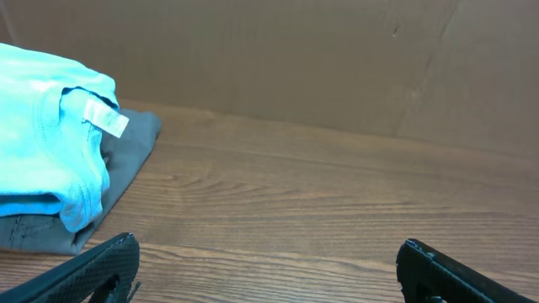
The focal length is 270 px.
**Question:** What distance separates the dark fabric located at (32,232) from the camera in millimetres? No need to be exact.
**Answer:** 247

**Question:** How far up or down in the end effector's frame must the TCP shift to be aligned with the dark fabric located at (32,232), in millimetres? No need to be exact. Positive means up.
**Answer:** -103

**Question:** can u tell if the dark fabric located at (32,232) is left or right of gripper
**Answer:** left

